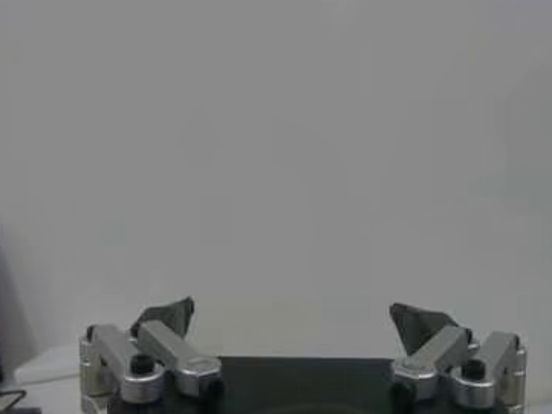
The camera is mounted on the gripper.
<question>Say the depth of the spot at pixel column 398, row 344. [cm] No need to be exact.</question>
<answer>67 cm</answer>
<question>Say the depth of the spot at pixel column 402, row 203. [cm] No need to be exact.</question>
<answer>64 cm</answer>
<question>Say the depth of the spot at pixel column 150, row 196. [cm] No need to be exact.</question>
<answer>71 cm</answer>
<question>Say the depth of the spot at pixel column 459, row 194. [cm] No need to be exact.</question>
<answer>63 cm</answer>
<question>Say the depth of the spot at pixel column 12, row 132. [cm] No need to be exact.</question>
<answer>74 cm</answer>
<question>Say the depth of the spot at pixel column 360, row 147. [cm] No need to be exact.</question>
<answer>65 cm</answer>
